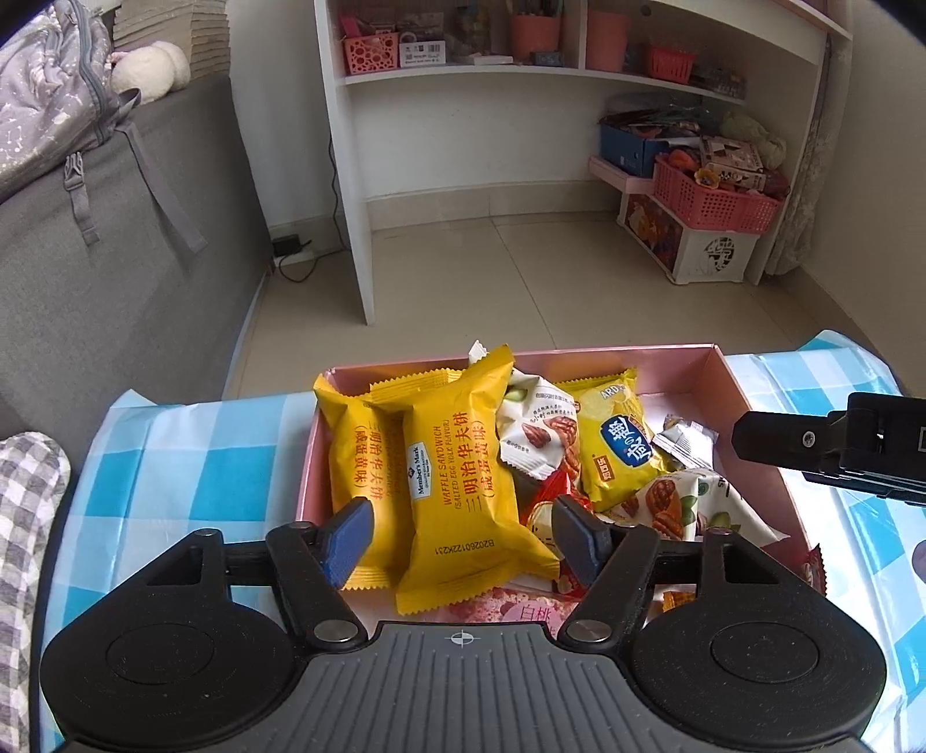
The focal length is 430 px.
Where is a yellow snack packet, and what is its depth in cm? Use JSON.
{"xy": [470, 545], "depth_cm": 17.1}
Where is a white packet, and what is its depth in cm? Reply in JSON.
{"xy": [535, 419], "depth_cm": 21.2}
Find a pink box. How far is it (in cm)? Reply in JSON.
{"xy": [686, 380], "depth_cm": 27.1}
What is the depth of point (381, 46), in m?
0.613
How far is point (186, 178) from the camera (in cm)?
50.7
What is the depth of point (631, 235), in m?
1.080
